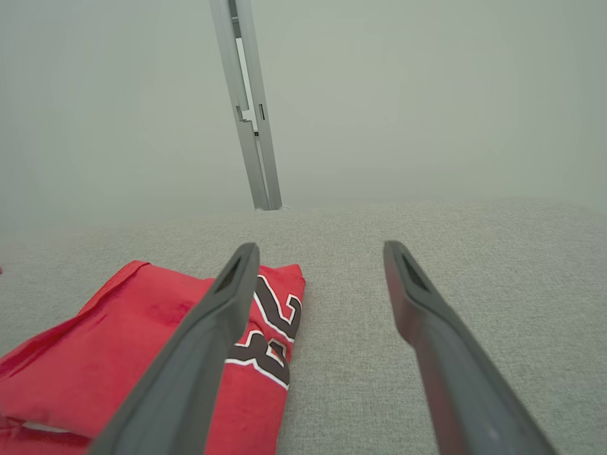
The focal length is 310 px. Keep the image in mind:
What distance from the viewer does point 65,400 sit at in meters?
0.188

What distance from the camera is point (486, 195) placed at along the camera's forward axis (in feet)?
2.531

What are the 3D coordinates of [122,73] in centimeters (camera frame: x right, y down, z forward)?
(-42.4, -36.0, 72.3)

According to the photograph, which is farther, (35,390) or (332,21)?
(332,21)

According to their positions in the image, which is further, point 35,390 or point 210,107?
point 210,107

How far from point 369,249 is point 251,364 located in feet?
0.681

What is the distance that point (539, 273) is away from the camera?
0.303 meters

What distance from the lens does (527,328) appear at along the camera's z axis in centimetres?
24.6

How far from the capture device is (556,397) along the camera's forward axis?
0.200 m

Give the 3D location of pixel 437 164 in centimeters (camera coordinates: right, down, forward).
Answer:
(32.4, -15.2, 74.7)

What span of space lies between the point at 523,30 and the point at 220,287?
0.808 m

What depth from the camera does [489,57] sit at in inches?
24.82

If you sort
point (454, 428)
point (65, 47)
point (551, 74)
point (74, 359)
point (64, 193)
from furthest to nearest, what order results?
point (64, 193) → point (65, 47) → point (551, 74) → point (74, 359) → point (454, 428)

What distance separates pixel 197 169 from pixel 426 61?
595 mm

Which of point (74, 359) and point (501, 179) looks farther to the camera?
point (501, 179)

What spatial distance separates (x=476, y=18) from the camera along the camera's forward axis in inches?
23.67

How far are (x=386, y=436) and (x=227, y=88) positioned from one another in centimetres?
72.5

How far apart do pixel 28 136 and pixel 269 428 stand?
1.029m

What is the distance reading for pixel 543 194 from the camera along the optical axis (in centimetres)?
75.0

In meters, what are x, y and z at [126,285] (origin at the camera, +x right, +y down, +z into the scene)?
(-0.163, 0.053, 0.288)

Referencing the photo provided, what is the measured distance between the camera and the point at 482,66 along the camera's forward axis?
2.098ft

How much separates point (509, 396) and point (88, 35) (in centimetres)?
94.6

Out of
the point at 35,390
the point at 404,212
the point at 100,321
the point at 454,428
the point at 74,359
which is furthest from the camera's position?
the point at 404,212
